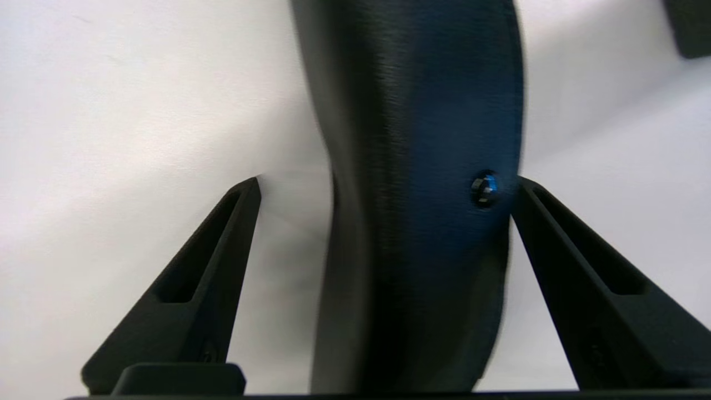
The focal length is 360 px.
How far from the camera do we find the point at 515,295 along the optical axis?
14.5 cm

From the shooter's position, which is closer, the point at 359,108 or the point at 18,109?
the point at 359,108

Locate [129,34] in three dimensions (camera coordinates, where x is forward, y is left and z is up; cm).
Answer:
(11.5, 7.5, 5.6)

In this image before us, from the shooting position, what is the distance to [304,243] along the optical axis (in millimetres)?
135

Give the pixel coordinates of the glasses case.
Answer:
[421,166]

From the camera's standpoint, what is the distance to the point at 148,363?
0.199 feet

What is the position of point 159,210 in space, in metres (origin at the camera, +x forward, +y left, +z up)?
(0.128, 0.073, -0.002)

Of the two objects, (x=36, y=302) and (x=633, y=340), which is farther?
(x=36, y=302)

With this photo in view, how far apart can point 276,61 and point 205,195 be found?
0.053 metres

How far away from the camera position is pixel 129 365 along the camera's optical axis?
0.062 m

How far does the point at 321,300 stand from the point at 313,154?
0.179 feet

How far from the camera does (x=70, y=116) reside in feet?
0.392

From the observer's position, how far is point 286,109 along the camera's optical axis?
0.124 meters

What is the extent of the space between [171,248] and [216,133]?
46mm

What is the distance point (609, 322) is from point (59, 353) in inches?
7.22

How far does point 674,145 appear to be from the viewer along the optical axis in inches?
5.35

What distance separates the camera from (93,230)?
0.128 m

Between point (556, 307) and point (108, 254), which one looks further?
point (108, 254)
